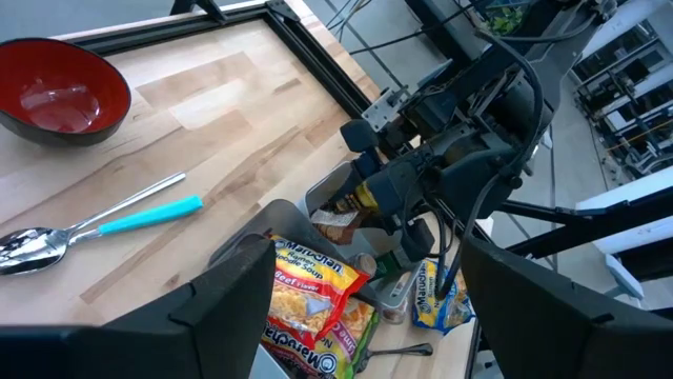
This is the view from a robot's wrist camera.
* **left/right shift for the bowl at pixel x=64, y=88:** 304 mm to the left.
* **range to the light blue handle at pixel x=181, y=208 from gripper tips:** 347 mm.
* **gripper move toward the ramen packet at pixel x=317, y=280:** 36 mm to the left, 168 mm down, 230 mm forward.
